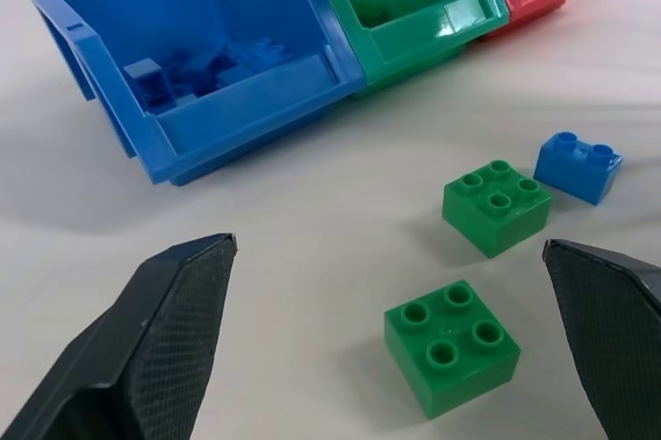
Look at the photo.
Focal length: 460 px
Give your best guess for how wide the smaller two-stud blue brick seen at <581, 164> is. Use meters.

0.033

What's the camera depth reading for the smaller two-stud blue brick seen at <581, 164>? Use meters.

0.201

